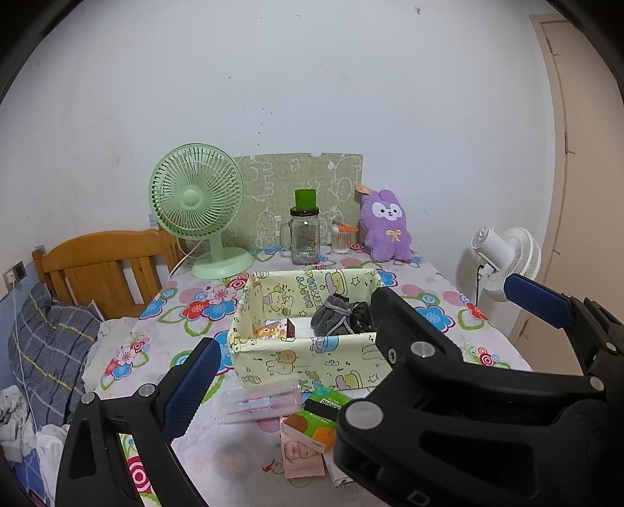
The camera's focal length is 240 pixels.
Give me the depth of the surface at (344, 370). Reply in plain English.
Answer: The surface at (344, 370) has a depth from the camera of 0.255 metres.
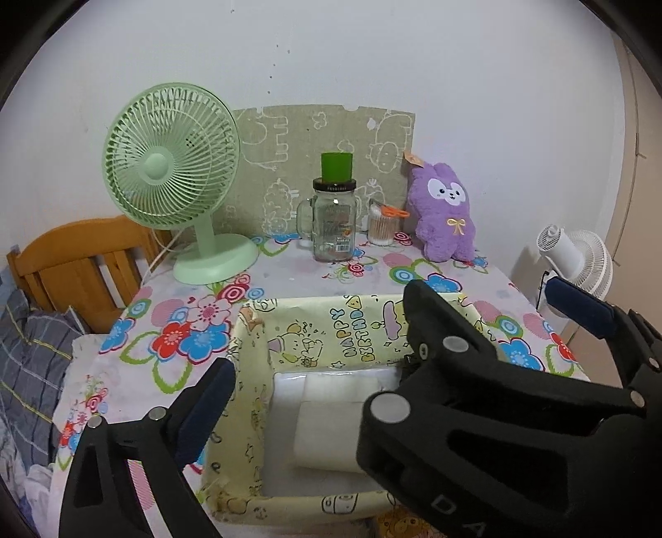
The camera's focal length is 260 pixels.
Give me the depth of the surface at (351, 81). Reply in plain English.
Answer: The surface at (351, 81) has a depth from the camera of 0.381 metres.
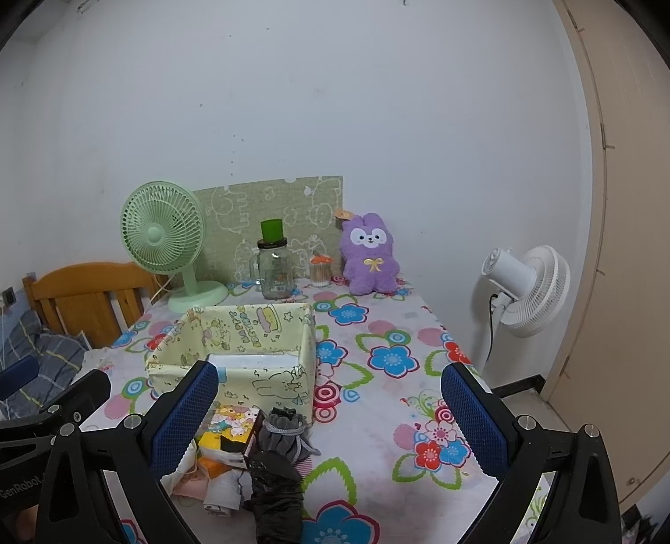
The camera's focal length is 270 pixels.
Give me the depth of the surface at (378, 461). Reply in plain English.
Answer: The surface at (378, 461) has a depth from the camera of 0.235 metres.
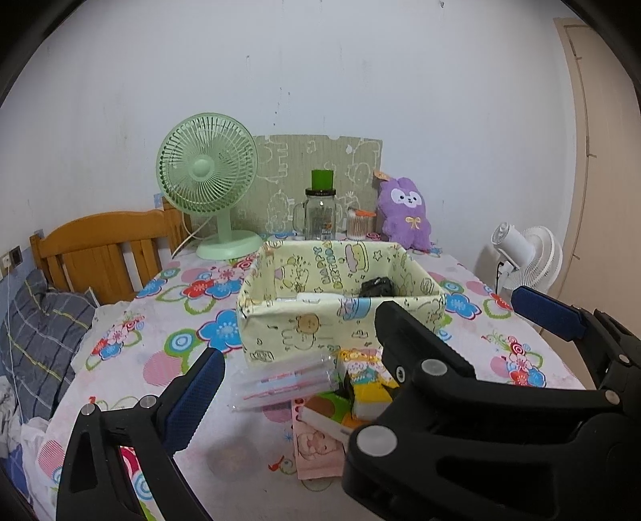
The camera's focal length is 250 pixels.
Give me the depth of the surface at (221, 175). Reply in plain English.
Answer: The surface at (221, 175) has a depth from the camera of 0.411 metres.
